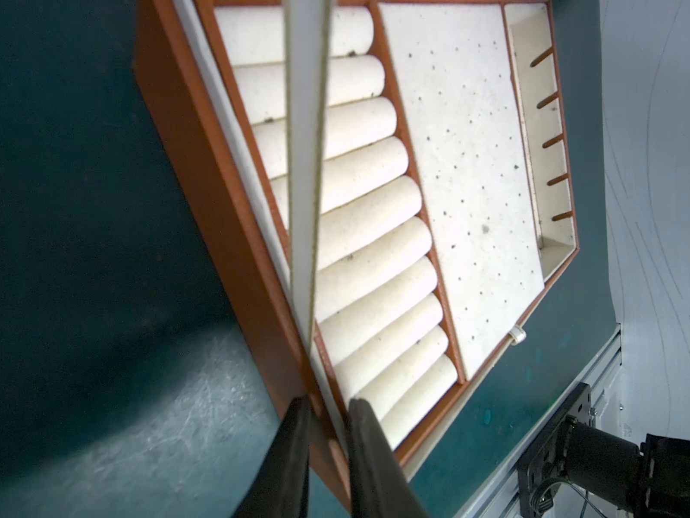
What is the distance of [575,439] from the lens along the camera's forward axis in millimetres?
353

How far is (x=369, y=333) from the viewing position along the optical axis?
10.7 centimetres

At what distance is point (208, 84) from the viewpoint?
0.067 m

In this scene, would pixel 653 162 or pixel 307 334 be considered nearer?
pixel 307 334

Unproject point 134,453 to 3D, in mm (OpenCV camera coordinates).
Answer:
(-80, 69, 108)

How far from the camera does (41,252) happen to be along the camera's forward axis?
0.091 m

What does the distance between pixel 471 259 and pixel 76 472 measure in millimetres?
177

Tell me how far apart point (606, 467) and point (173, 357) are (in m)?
0.438

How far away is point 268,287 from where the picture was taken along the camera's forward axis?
7.9 cm

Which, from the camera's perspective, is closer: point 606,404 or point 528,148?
point 528,148

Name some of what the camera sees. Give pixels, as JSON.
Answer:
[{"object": "ring rolls", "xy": [367, 237]}, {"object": "cream ribbon", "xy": [306, 134]}]

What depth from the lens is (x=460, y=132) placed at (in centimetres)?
13.8

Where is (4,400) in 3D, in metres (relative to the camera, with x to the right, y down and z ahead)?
(-0.107, 0.042, 0.087)

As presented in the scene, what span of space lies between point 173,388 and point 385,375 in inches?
3.36

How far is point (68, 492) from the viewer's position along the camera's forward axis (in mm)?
97

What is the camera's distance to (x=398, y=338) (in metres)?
0.116

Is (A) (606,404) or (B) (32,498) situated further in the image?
(A) (606,404)
